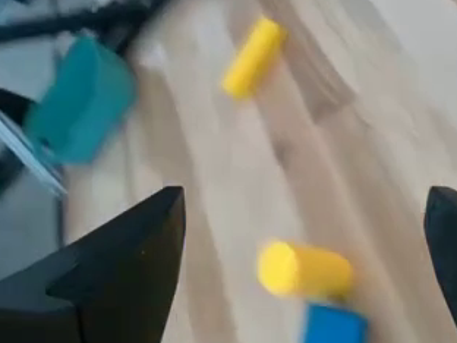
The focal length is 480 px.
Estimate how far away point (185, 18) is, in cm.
55.9
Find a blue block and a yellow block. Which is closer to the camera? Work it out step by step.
Blue block: at (336, 324), depth ~ 28.5 cm
Yellow block: at (267, 34), depth ~ 42.3 cm
Compare the depths: 28.5 < 42.3
Closer to the camera: blue block
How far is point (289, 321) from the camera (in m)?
0.334
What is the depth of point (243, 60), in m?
0.432
